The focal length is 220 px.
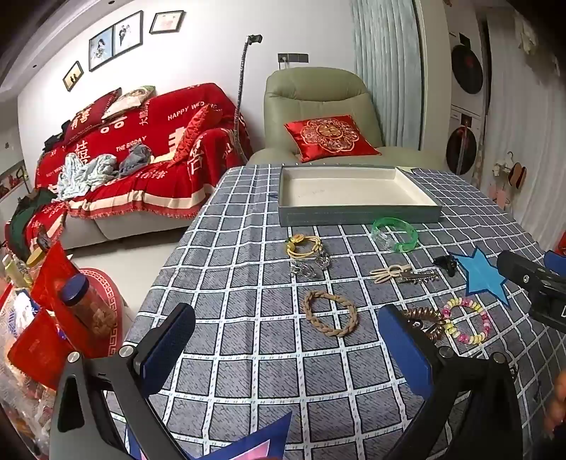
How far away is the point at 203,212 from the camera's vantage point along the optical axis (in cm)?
38.7

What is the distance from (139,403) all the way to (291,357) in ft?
0.503

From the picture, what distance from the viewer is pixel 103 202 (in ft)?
3.085

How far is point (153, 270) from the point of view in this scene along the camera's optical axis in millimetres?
1089

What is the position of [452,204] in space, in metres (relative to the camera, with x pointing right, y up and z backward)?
(0.384, 0.085, -0.388)

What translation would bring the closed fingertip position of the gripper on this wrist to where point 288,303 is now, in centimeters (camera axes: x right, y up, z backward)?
(0.4, -3.0, -9.3)

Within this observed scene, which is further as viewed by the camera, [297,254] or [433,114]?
[433,114]

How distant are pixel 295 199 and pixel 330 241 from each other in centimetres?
13.9

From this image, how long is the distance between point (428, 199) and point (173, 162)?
1190 millimetres

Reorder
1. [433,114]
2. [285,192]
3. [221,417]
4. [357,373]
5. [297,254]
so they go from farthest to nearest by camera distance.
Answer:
[433,114] > [285,192] > [297,254] > [357,373] > [221,417]

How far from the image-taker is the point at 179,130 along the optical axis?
131.4cm

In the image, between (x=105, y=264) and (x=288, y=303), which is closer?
(x=288, y=303)

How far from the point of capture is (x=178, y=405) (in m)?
0.132

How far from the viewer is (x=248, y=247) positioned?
0.999 ft

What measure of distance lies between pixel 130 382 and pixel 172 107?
178.3cm

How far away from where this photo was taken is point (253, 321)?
208 millimetres

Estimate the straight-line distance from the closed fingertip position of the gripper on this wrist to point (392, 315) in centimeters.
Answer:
6.4

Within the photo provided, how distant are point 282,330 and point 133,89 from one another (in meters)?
2.209

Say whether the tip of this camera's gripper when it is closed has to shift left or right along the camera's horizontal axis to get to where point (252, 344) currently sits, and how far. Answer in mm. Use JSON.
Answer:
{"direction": "left", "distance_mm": 30}

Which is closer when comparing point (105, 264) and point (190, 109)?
point (105, 264)

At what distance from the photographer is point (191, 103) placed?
126.2 centimetres

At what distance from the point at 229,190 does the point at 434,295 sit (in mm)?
429

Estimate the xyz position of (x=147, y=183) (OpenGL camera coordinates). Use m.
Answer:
(-0.731, 0.310, -0.962)

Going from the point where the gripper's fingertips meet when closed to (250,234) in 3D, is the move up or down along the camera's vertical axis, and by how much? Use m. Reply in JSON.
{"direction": "up", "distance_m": 0.046}

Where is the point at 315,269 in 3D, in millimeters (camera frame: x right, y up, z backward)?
(37, -33, -263)

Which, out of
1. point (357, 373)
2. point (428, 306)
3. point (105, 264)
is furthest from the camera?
point (105, 264)

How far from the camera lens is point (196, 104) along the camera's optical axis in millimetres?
1272
